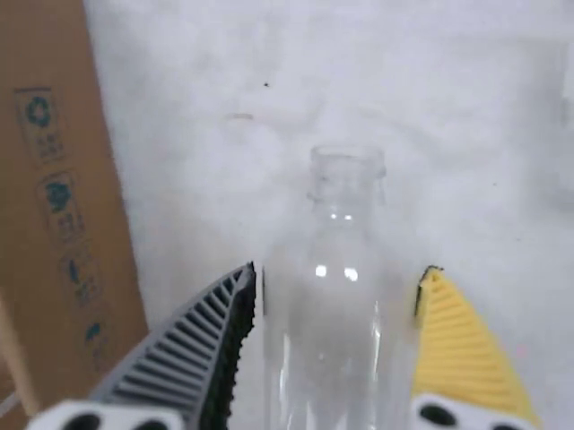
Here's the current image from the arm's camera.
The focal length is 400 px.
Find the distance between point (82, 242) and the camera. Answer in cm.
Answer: It's 13.2 centimeters away.
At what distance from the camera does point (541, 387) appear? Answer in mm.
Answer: Around 143 millimeters.
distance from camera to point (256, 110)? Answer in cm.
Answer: I'd say 13.6 centimeters.
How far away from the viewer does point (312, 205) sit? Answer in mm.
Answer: 143 millimeters, roughly.
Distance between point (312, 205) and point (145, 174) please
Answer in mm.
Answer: I'd say 64 millimeters.
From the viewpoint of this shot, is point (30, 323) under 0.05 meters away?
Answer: No
